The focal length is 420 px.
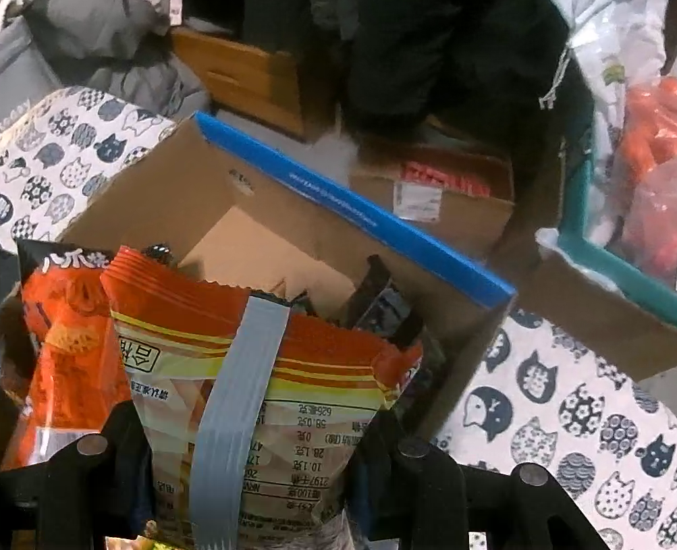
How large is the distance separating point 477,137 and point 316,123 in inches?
12.73

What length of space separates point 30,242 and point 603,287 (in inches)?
19.54

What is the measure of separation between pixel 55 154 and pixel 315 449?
1.550 feet

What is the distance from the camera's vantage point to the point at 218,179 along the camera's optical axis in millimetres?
306

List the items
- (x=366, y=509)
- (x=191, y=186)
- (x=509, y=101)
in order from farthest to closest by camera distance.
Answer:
(x=509, y=101) → (x=191, y=186) → (x=366, y=509)

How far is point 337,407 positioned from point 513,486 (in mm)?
40

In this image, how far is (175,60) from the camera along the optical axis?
30.17 inches

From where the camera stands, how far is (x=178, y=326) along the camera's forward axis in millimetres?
80

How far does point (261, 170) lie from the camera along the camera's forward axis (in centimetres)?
25.1

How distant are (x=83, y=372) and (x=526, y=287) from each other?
1.612ft

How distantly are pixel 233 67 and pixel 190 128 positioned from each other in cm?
58.0

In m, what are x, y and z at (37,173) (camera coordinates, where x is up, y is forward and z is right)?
(0.116, 0.369, -0.333)

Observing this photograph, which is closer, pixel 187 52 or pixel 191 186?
pixel 191 186

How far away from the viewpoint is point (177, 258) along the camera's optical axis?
0.318 meters

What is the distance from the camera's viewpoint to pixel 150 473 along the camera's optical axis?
0.068 metres

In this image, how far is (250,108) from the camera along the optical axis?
2.671 feet

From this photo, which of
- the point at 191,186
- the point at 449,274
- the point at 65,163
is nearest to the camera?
the point at 449,274

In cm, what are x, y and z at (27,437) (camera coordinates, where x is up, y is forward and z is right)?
(-7.5, 13.6, -13.3)

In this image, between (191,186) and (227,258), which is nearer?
(191,186)

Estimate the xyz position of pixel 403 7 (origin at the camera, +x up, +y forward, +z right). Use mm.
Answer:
(259, 347, 77)

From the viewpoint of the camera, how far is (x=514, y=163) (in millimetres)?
638

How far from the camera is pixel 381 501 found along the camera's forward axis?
2.70 inches
